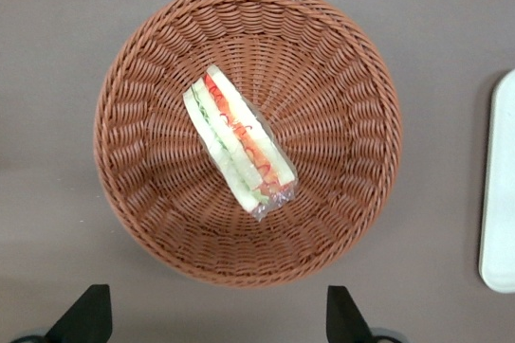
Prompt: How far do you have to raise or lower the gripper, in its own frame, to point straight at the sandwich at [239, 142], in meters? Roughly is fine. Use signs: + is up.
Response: 0.05

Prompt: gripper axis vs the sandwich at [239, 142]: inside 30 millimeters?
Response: No.

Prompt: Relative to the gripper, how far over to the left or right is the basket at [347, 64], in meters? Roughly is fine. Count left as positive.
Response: -0.11

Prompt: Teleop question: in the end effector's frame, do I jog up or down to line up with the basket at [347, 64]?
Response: up

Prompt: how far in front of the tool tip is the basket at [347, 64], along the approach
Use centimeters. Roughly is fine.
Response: 21

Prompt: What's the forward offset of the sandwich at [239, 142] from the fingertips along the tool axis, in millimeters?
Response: 149

